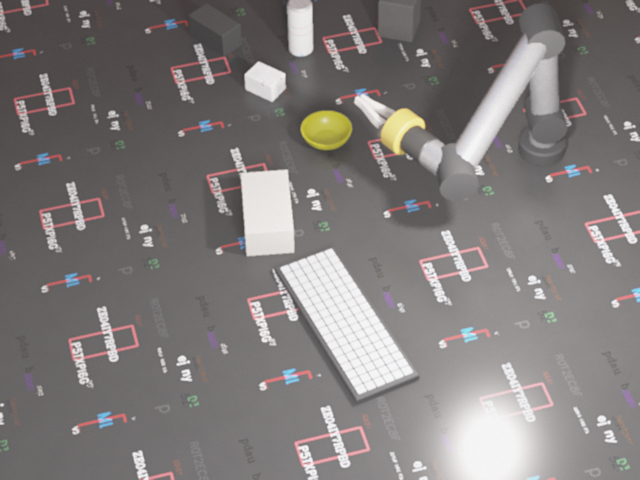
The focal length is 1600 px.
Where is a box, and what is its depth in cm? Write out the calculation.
Location: (265, 81)
Edges: (247, 73), (282, 89)
Span in the image = √((282 − 247)² + (89 − 73)²) = 38 px
Real span ≈ 8.4 cm
Depth = focal length × real span / span in the image = 1600 × 8.4 / 38 = 353.7 cm
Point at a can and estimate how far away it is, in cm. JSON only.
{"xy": [300, 27], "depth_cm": 348.7}
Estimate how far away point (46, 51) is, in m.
3.578
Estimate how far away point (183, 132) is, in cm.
339.7
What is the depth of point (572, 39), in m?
3.580
